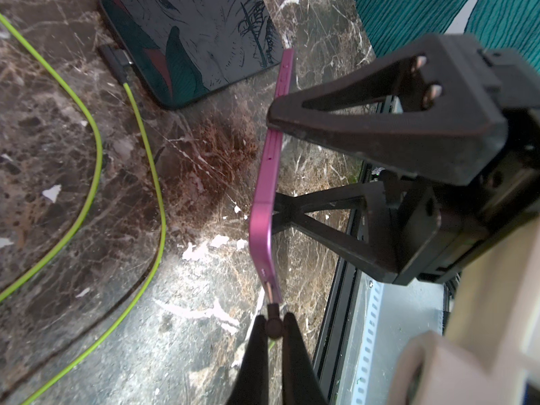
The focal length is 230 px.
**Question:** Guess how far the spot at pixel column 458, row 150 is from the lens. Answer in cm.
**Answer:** 6.6 centimetres

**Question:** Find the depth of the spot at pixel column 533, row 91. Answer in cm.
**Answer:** 7.3 centimetres

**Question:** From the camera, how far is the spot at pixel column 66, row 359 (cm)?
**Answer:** 11.8 centimetres

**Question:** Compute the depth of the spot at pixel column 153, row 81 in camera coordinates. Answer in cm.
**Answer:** 14.9 centimetres

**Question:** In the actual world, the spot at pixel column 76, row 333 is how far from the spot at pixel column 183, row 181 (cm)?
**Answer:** 9.6 centimetres

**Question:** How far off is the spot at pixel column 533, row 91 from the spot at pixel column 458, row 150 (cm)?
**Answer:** 3.8 centimetres

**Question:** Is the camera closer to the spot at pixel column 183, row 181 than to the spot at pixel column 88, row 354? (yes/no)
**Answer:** No

